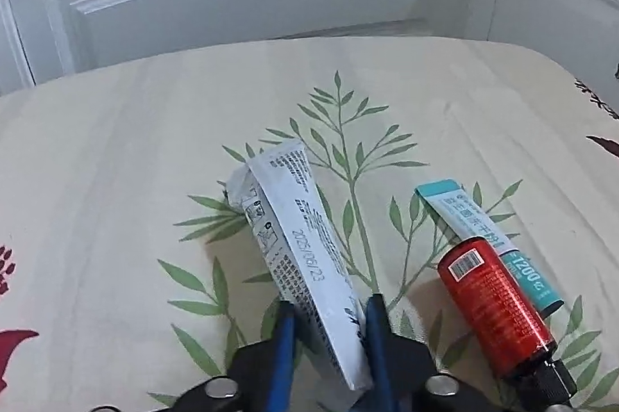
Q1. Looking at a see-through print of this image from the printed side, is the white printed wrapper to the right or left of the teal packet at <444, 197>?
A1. left

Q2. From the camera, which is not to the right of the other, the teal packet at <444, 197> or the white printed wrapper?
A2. the white printed wrapper

